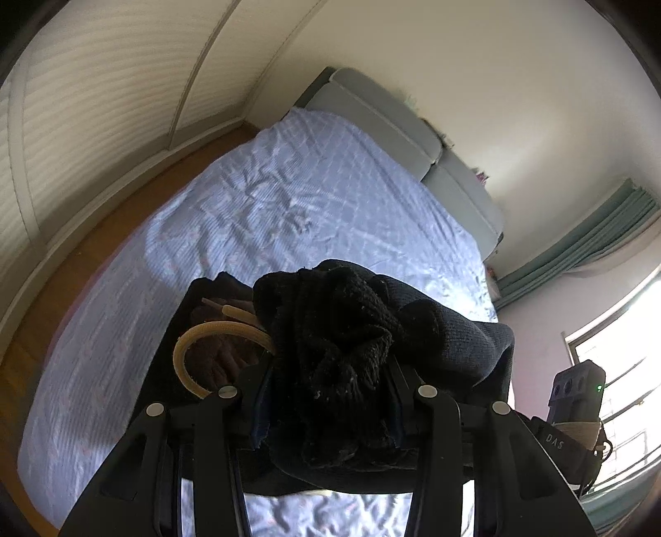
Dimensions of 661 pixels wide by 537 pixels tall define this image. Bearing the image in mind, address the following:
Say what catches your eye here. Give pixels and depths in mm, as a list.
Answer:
- bed [288,198]: 683 mm

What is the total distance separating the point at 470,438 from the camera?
2.37 inches

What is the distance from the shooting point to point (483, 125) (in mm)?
1419

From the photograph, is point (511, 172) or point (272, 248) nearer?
point (272, 248)

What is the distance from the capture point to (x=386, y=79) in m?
1.38

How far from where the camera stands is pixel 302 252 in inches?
23.52

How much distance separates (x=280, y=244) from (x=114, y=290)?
36.6 cm

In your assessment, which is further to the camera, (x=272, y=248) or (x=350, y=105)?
(x=350, y=105)

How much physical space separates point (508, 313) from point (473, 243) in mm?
1066

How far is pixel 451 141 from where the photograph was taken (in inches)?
62.23

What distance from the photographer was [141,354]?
0.935 feet

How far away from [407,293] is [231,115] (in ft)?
6.56

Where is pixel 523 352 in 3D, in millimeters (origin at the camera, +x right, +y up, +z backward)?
(1766, -670, -1706)

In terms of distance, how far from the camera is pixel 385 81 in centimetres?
138.6

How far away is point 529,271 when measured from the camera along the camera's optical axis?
196.5 cm

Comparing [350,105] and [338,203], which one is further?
[350,105]

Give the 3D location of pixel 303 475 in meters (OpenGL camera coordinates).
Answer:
(-0.011, -0.092, -0.092)

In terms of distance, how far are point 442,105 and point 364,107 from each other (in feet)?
2.19
